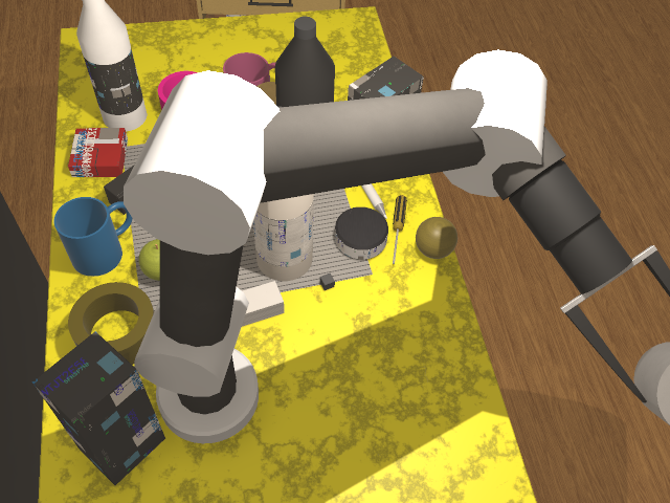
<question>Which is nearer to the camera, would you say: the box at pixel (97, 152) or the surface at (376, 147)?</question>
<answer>surface at (376, 147)</answer>
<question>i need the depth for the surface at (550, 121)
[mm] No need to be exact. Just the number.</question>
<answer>2710</answer>
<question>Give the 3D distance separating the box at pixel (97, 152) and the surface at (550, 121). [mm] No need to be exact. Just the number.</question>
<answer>1916</answer>
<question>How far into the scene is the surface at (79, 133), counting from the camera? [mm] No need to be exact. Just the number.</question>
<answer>1267</answer>
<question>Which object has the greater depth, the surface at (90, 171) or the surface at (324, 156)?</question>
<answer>surface at (90, 171)</answer>
